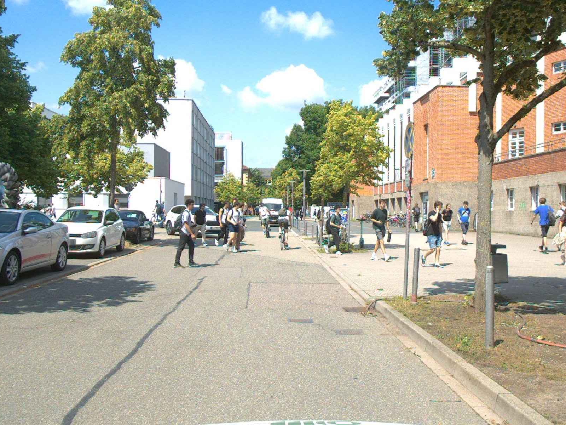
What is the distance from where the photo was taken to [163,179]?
60.3 meters

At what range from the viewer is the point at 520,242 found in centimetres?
2508

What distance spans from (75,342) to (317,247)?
18.2 meters

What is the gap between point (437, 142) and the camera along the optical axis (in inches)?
1449

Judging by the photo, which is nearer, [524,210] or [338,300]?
[338,300]

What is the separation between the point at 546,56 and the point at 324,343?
5389 mm

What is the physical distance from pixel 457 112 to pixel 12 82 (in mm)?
26209

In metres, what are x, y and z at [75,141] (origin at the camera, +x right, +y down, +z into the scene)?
(-7.60, -2.48, 20.89)

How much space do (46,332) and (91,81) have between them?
598 inches

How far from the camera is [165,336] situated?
718cm

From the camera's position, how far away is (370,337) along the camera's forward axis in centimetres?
721

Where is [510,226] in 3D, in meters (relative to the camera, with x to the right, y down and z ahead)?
(12.99, 0.76, 32.47)

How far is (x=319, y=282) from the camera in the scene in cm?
1295

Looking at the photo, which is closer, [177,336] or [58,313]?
[177,336]

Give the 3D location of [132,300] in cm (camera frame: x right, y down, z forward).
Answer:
(-260, 146, 993)

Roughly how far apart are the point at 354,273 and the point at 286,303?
5.15 m

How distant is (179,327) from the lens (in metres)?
7.69

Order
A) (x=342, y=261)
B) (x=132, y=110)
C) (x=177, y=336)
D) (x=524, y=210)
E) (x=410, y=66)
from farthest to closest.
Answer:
1. (x=524, y=210)
2. (x=132, y=110)
3. (x=342, y=261)
4. (x=410, y=66)
5. (x=177, y=336)

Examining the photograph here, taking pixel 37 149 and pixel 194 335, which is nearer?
pixel 194 335

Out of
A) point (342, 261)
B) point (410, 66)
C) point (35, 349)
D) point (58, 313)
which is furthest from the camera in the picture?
point (342, 261)

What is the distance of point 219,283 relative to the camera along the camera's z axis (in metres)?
12.4

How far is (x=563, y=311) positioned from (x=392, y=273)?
631cm

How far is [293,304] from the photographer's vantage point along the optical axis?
1007 centimetres
